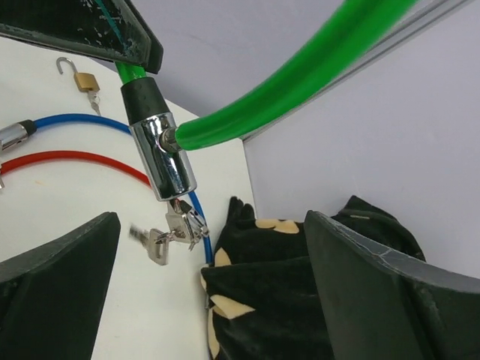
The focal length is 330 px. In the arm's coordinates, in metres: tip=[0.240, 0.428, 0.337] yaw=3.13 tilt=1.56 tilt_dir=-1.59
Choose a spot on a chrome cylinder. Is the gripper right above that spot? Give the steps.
Chrome cylinder: at (166, 164)
Going straight down, the gripper lands at: (194, 226)
Offset right in the image ≈ -0.027 m
Offset up in the image ≈ 0.016 m
Image right, in the arm's axes = (cos(yaw), sin(yaw)) = (cos(3.13), sin(3.13)) = (-1.000, 0.012)
Image up, in the arm's axes = (-sin(yaw), cos(yaw)) = (-0.012, -1.000)
Move = offset right · image right + offset up · image up = -0.027 · (-1.000, 0.012) + 0.016 · (-0.012, -1.000) = (0.027, -0.016) m
Target = tip + move = (0.240, 0.428) + (0.027, -0.016) = (0.267, 0.412) m
Distance to move = √(0.027² + (-0.016)²) = 0.031 m
Lined up (within 0.02 m)? 0.031 ≥ 0.02, so no
